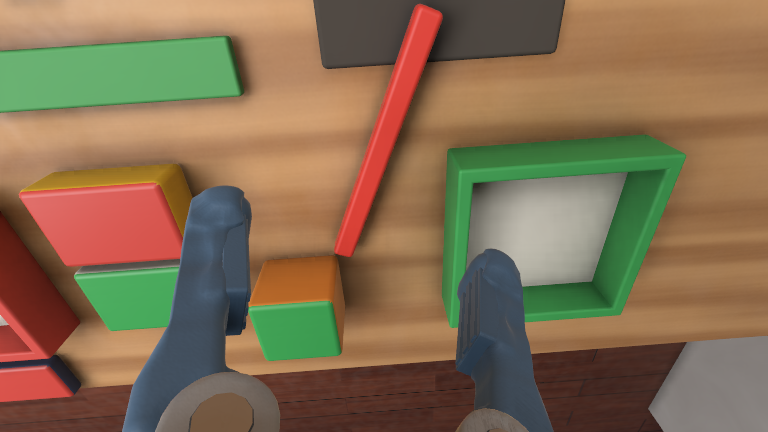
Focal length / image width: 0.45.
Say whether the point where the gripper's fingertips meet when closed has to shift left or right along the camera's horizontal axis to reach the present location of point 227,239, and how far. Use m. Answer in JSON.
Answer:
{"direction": "left", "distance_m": 0.033}

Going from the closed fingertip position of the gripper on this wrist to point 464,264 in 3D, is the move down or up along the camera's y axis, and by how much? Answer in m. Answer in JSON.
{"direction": "down", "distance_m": 0.022}

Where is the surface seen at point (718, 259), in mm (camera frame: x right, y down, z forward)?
(268, 35, 289)

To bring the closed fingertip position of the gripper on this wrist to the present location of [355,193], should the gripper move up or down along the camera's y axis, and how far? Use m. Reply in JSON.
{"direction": "up", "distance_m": 0.024}

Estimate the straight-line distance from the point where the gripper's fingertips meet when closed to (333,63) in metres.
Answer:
0.120

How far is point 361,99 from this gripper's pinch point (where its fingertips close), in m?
0.117

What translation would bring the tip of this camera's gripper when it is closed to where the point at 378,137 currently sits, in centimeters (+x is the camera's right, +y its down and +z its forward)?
(0.4, -5.4, 8.3)

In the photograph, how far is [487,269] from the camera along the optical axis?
0.375 ft

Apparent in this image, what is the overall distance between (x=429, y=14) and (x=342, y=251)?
152mm

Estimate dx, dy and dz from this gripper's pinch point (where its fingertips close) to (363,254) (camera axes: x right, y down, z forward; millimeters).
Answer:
(-8, 19, 147)

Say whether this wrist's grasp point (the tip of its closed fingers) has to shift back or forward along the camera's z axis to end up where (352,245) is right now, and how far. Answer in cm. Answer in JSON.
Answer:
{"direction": "forward", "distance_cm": 12.5}

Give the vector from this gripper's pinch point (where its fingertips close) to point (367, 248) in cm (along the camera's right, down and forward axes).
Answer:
(-0.5, 1.4, 14.5)

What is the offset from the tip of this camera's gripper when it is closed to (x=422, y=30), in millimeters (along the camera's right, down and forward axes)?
(26, -100, 54)

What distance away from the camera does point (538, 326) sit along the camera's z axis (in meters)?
0.322

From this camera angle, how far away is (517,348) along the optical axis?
0.304 feet

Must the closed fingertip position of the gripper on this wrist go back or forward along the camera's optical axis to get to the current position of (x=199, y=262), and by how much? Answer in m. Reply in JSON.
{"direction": "back", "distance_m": 0.037}

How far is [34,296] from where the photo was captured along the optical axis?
254 millimetres

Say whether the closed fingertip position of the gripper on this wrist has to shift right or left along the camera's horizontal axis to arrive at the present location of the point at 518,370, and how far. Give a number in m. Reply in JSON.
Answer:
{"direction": "right", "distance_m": 0.039}
